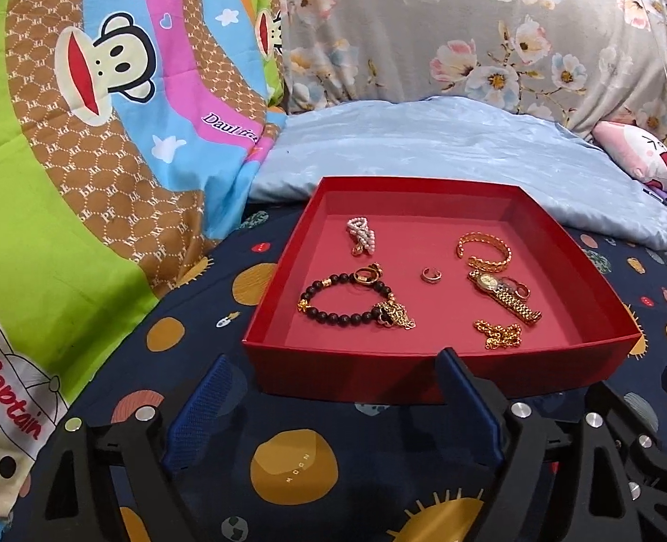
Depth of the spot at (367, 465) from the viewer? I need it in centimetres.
~12.1 cm

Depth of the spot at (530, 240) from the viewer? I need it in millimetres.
~258 mm

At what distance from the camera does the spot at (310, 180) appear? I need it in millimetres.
~348 mm

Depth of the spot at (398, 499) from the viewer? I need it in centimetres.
~10.2 cm

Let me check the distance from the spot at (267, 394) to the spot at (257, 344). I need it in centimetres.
~5.0 cm

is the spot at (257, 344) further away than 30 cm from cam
no

